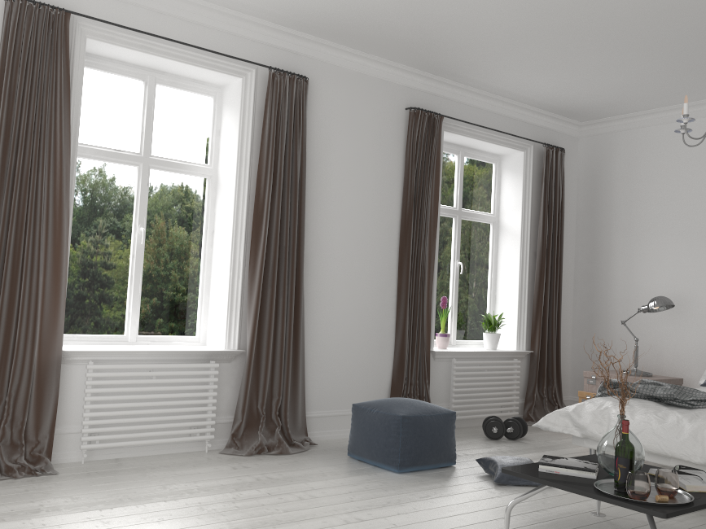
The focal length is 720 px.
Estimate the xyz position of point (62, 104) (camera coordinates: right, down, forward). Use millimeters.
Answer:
(-1715, -944, 4203)

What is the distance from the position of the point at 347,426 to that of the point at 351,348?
601mm

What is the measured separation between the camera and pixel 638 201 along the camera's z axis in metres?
7.02

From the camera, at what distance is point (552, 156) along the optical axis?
7147 mm

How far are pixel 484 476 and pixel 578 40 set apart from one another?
10.2 ft

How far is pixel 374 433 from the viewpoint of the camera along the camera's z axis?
466 cm

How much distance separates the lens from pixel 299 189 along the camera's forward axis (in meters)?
5.27

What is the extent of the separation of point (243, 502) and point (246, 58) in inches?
120

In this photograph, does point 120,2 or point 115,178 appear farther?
point 115,178

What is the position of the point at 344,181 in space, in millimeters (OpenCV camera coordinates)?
(-71, -656, 5661)

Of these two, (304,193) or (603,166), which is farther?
(603,166)

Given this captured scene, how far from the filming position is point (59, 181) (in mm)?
4189

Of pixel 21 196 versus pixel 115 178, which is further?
pixel 115 178

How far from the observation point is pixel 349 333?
18.7 feet

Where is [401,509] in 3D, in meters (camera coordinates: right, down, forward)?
(0.25, 1.27, 3.77)

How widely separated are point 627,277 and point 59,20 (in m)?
5.46

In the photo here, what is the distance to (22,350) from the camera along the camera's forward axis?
4.06 metres

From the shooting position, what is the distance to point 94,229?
4792 millimetres

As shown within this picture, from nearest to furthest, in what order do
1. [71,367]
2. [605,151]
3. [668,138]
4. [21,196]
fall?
[21,196] → [71,367] → [668,138] → [605,151]

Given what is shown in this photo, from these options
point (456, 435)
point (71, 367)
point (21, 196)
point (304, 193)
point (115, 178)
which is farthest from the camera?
point (456, 435)

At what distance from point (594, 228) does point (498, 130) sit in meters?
1.57

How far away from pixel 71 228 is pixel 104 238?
458 millimetres

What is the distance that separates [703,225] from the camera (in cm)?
652
